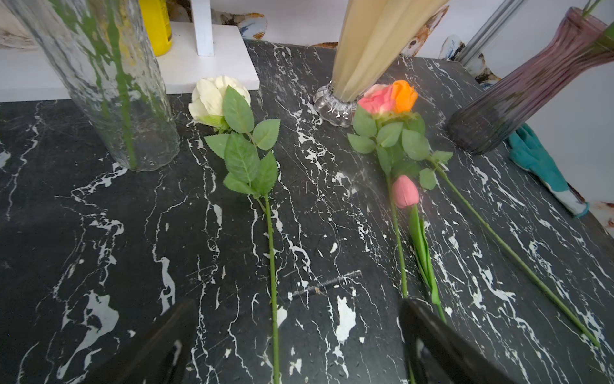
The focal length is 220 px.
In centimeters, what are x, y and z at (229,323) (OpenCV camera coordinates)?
(-7.7, 12.1, 21.3)

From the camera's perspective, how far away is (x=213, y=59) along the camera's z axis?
1.145ft

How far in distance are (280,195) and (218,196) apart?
0.258ft

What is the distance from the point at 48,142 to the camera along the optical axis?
23.6 cm

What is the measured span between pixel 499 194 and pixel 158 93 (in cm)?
57.1

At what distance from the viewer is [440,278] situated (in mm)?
309

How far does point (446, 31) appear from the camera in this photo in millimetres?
616

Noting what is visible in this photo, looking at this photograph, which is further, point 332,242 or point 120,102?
point 332,242

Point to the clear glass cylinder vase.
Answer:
[107, 83]

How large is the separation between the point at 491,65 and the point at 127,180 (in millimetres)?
953

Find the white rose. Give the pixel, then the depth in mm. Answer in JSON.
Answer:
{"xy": [220, 99], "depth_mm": 281}

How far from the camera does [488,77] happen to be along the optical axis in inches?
26.63

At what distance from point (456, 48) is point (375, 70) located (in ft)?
1.88

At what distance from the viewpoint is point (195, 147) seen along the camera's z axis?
0.946 feet

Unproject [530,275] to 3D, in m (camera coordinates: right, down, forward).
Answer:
(0.350, 0.122, 0.354)

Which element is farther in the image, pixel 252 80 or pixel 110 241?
pixel 252 80

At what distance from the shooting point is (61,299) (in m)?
0.18

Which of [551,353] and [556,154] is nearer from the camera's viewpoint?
[551,353]

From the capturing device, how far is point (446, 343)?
0.247ft
